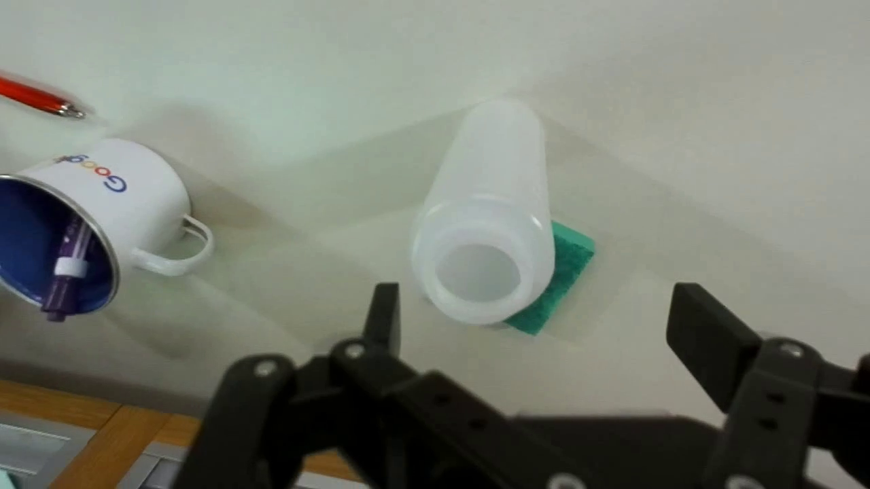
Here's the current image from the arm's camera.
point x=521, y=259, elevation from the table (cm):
15.9
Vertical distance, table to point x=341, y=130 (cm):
0.0
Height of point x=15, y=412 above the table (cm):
10.3
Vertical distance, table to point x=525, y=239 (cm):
15.6
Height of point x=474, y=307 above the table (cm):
16.1
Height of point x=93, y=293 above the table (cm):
8.2
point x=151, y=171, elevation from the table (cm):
2.1
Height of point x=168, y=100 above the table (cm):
0.0
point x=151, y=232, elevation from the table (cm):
5.1
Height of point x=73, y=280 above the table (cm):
8.2
